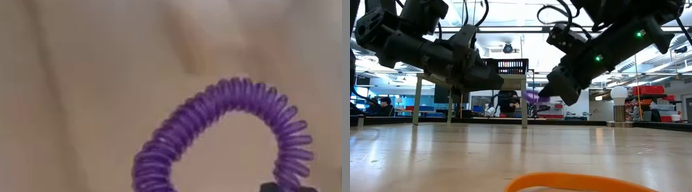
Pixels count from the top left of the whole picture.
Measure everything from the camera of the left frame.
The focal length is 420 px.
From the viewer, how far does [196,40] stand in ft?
0.876

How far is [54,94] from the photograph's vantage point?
0.202 metres

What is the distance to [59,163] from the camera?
0.179m

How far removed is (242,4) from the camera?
1.046 feet

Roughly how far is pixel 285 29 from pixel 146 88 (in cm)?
14.8

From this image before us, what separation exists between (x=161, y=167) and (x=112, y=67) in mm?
122

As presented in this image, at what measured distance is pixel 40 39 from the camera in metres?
0.222

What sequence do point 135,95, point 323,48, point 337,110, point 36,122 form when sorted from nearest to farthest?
point 36,122 → point 135,95 → point 337,110 → point 323,48

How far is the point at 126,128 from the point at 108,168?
2.4 centimetres

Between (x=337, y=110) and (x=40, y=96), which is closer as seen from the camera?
(x=40, y=96)

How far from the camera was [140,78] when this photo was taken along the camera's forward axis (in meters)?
0.227

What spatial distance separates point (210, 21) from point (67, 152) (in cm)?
14.5

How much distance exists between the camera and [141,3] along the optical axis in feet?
0.891

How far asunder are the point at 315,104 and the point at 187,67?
0.302 feet

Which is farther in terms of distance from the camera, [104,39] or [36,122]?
[104,39]

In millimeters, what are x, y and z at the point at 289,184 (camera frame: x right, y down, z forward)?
(30, 23, 101)

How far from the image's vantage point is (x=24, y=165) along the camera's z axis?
17.3 cm

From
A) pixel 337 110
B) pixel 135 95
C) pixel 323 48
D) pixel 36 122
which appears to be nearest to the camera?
pixel 36 122

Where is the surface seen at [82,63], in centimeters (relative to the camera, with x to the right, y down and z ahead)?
(-4.2, -1.6, 22.0)

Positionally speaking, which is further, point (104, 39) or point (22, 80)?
point (104, 39)

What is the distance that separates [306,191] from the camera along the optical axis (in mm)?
95

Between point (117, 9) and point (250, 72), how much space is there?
0.289 ft

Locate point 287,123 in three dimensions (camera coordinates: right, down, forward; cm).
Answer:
(3.1, 0.7, 10.8)
